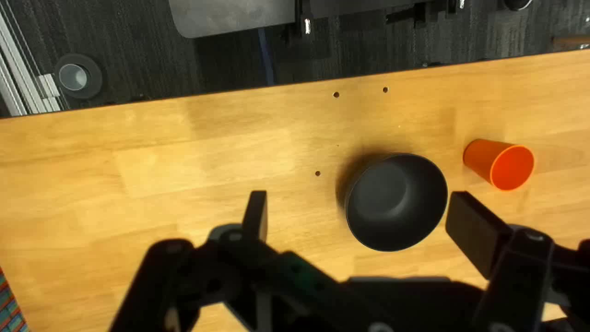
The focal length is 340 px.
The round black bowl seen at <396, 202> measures 17.3 centimeters across.
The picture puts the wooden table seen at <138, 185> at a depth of 52.7 centimeters.
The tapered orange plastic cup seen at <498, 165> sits 59.7 centimeters from the camera.
